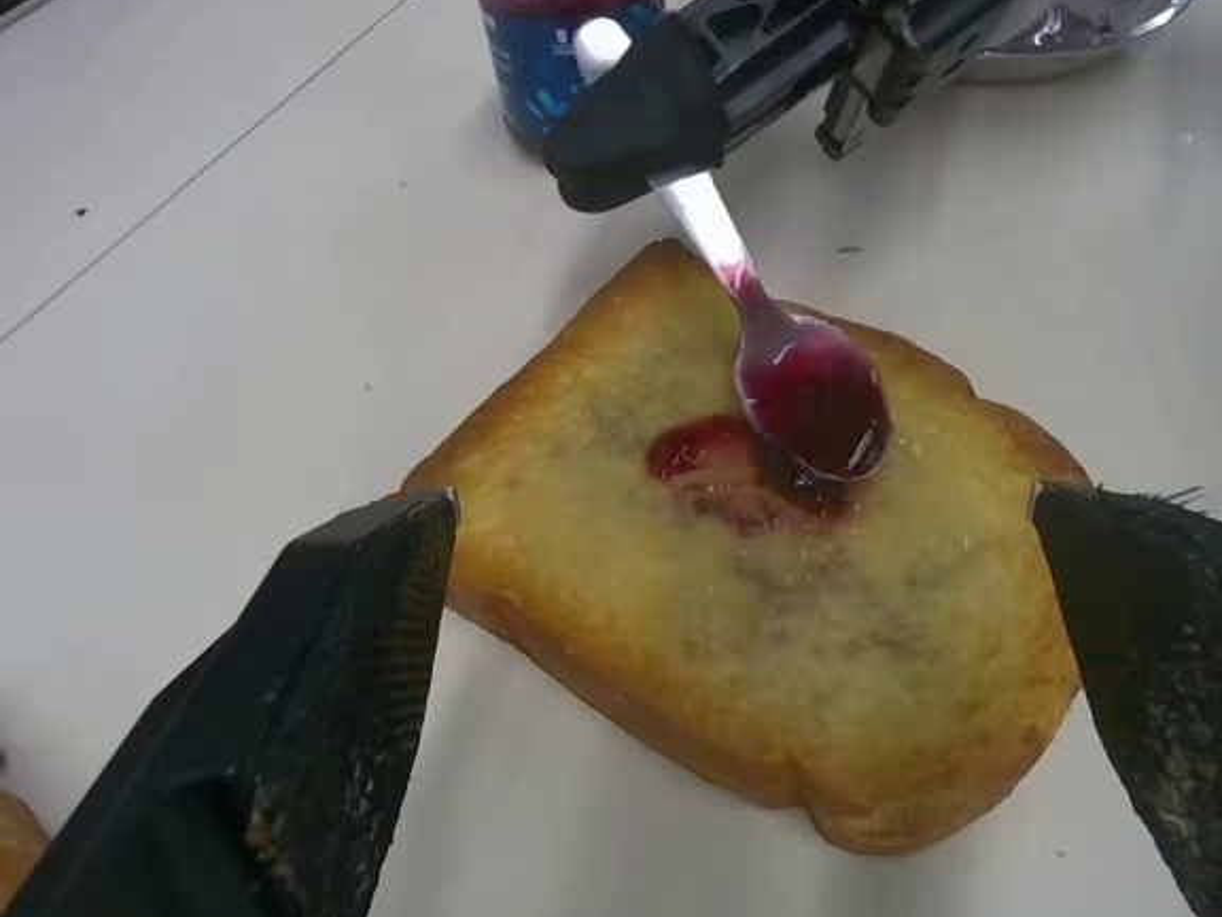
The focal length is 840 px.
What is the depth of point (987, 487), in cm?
17.2
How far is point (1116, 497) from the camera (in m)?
0.088
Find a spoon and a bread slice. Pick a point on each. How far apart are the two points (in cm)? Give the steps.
Spoon: at (809, 389), depth ≈ 16.7 cm
Bread slice: at (856, 656), depth ≈ 15.4 cm
Offset across the image ≈ 5.1 cm
Depth offset = 16.7 - 15.4 = 1.3 cm
Straight-line distance = √(offset across the image² + depth offset²) = √(5.1² + 1.3²) = 5.3 cm
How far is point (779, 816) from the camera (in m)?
0.166
